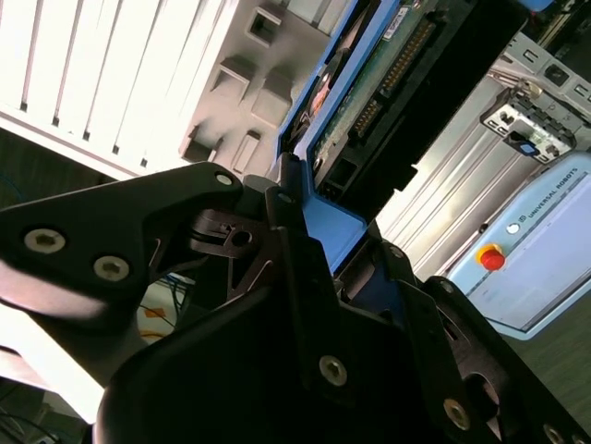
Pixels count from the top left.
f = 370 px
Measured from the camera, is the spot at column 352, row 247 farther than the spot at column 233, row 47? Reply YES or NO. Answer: NO
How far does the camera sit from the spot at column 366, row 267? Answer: 130 millimetres
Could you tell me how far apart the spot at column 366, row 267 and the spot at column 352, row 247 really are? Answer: 11 millimetres
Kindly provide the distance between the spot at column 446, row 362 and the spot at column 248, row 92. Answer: 412 millimetres
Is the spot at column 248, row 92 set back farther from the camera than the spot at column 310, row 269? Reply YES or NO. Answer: YES
